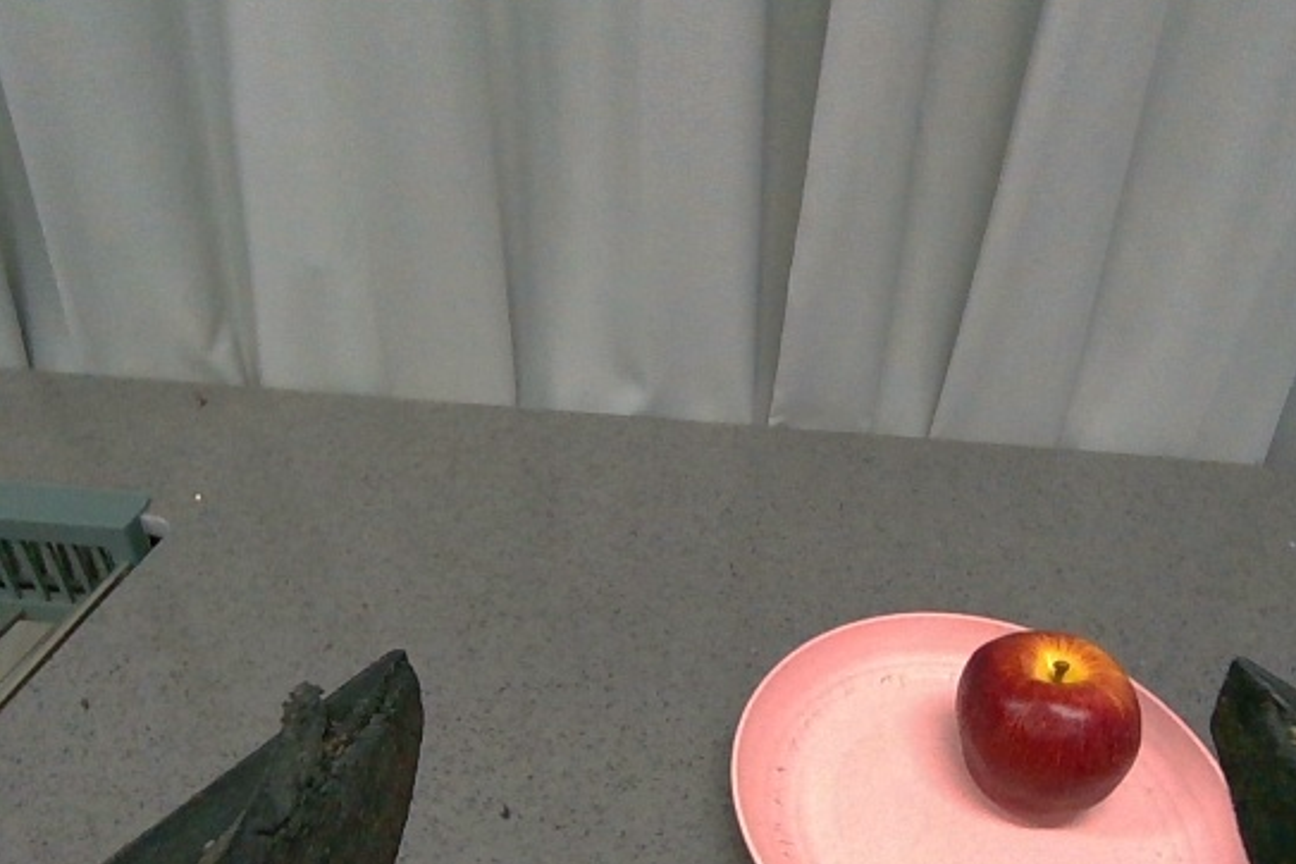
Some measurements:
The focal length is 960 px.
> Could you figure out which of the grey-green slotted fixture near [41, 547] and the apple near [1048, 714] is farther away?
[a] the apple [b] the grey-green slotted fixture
b
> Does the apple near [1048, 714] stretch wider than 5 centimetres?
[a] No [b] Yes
b
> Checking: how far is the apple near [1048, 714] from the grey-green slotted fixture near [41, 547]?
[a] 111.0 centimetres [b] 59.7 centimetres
b
